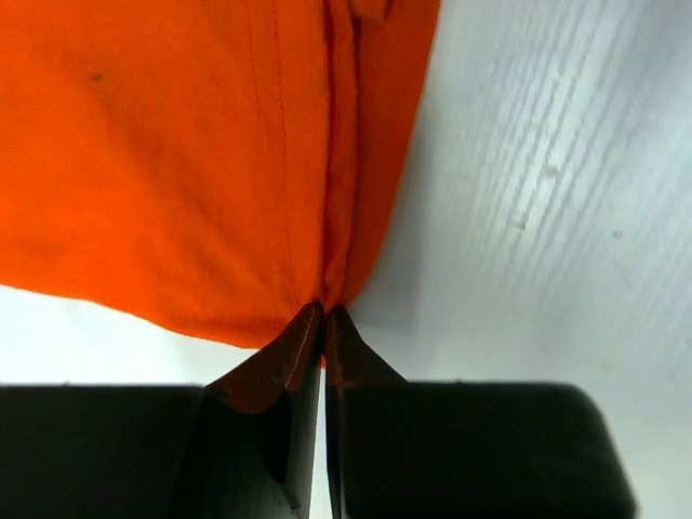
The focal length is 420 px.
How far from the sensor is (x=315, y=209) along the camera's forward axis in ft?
0.41

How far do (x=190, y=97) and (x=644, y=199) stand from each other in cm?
12.7

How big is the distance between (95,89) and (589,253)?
5.98 inches

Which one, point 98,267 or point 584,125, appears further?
point 98,267

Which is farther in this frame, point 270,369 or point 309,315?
point 309,315

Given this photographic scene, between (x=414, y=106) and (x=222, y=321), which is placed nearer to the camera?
(x=414, y=106)

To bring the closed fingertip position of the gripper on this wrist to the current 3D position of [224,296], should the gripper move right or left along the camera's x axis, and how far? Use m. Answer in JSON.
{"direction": "left", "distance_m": 0.037}

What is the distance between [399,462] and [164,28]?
0.403ft

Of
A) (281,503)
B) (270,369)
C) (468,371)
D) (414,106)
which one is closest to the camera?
(281,503)

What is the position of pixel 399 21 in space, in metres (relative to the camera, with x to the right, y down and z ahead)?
(0.014, -0.058, 0.099)

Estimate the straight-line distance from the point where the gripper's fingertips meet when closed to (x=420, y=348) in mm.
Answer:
36

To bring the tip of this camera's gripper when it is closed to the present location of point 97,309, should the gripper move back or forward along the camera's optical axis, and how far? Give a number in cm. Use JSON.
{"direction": "forward", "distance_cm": 2.8}

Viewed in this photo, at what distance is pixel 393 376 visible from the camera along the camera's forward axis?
8.6 cm

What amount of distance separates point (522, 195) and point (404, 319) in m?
0.06

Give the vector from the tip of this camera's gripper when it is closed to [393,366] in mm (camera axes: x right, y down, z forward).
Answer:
(25, 20, 7)

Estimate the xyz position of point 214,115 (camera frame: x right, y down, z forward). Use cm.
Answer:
(-3.7, -4.4, 12.1)

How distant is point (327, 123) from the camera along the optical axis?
0.11 m

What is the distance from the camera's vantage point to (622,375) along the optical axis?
0.449 ft

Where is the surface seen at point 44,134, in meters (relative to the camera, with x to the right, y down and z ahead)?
(-0.095, -0.042, 0.134)

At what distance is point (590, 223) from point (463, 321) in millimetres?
48

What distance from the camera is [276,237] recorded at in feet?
0.45

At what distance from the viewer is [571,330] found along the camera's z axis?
13.3cm

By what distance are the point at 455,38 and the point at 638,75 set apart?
4.3cm

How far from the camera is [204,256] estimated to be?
0.484ft

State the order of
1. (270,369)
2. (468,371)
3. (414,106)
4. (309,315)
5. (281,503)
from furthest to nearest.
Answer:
(468,371) > (309,315) > (414,106) > (270,369) > (281,503)

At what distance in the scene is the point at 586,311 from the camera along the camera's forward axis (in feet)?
0.42

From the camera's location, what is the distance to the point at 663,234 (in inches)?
4.44
